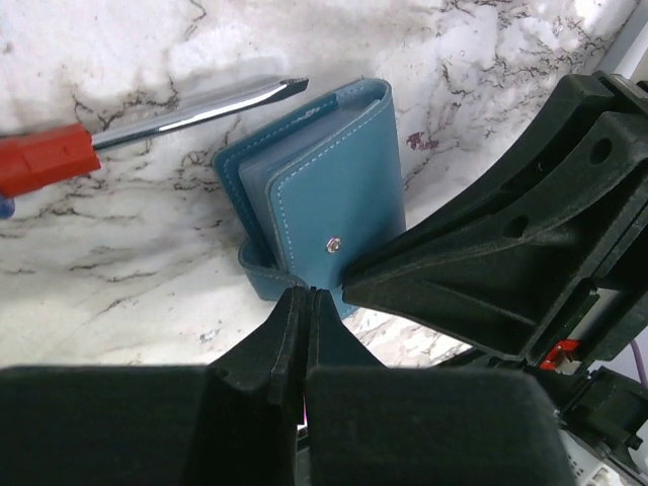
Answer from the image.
**Depth estimate for the surface at (608, 42), please.**
26.4 cm

**Depth-wise, the surface at (63, 209) or the surface at (293, 127): which comes first?**
the surface at (63, 209)

**Looking at this photo, what's the depth of the surface at (508, 27)?**
20.4 cm

**Work out how far the surface at (118, 343) is from the camera's viewpoint.**
16.5 cm

**Estimate the distance from the camera to the surface at (1, 328).**
13.6 cm

**Find the depth of the surface at (293, 262).**
15.4 cm

